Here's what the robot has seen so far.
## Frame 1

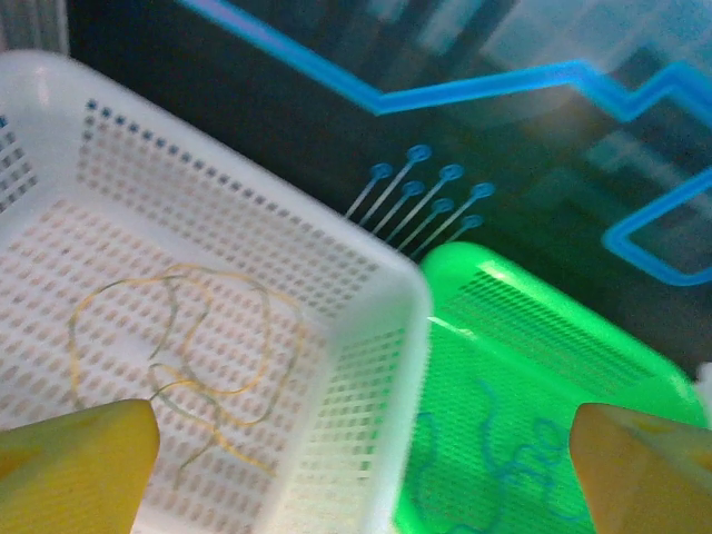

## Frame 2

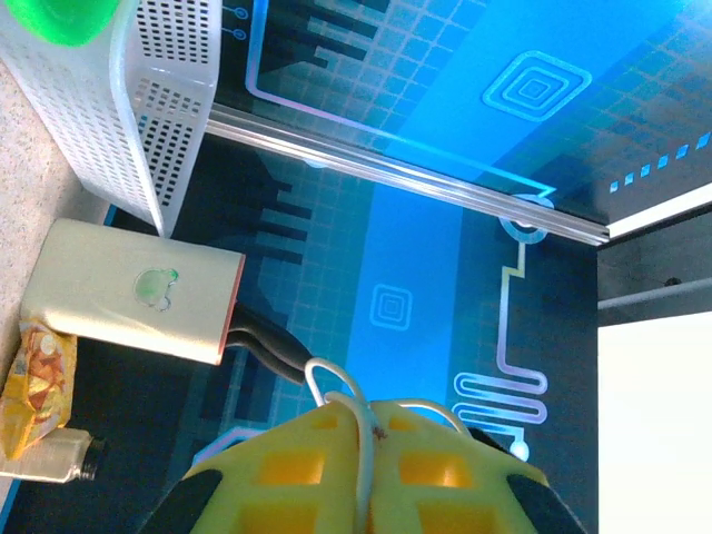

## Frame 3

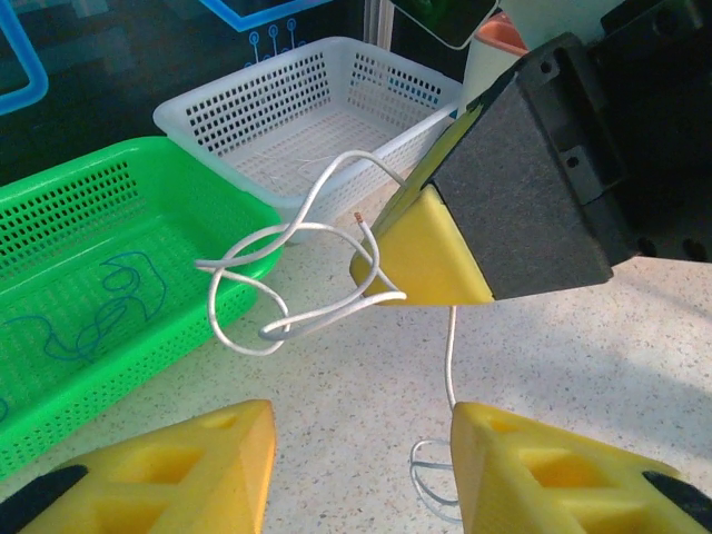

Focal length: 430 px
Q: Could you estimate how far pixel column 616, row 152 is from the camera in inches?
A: The depth is 4.5 inches.
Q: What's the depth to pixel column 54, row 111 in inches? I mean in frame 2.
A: The camera is 13.5 inches from pixel column 54, row 111.
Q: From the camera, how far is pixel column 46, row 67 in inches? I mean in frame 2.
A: About 11.2 inches from the camera.
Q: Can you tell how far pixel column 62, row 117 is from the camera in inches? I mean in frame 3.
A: The camera is 19.2 inches from pixel column 62, row 117.
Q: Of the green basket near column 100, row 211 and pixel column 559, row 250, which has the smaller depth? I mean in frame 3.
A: I'd say pixel column 559, row 250.
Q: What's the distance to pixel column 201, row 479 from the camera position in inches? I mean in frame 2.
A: Pixel column 201, row 479 sits about 2.4 inches away.
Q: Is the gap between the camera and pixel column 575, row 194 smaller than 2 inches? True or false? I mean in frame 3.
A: false
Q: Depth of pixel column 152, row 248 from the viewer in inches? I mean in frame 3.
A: 20.1 inches, roughly.
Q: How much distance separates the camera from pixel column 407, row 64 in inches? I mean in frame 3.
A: It's 24.7 inches away.
